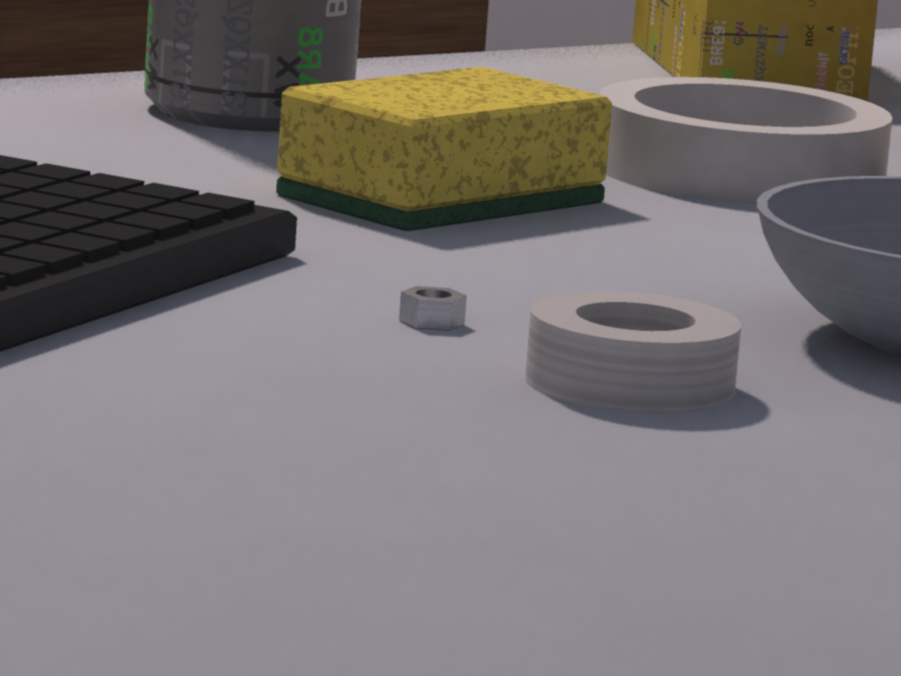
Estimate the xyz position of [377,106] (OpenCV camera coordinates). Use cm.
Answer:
(-2.3, -7.2, 122.5)

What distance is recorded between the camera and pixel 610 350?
1018 millimetres

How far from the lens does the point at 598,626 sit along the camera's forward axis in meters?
0.844

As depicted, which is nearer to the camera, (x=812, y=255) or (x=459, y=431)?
(x=459, y=431)

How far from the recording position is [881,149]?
131.9 cm

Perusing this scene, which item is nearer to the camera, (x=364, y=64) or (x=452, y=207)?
(x=452, y=207)

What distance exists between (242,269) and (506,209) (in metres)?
0.128

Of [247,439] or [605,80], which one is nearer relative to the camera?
[247,439]

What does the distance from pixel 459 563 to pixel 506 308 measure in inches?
9.90

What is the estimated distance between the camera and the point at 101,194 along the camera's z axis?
3.795ft

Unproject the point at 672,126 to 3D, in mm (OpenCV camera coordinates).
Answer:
(73, -70, 1297)

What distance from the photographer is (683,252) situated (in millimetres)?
1215

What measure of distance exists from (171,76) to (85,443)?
16.39 inches

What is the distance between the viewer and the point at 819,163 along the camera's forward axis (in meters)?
1.297

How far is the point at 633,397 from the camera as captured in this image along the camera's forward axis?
1020mm

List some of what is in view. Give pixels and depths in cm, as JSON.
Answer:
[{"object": "nut", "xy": [432, 308], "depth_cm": 109.1}]

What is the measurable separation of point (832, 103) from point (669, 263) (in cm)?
18.3

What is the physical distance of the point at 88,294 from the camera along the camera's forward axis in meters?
1.066
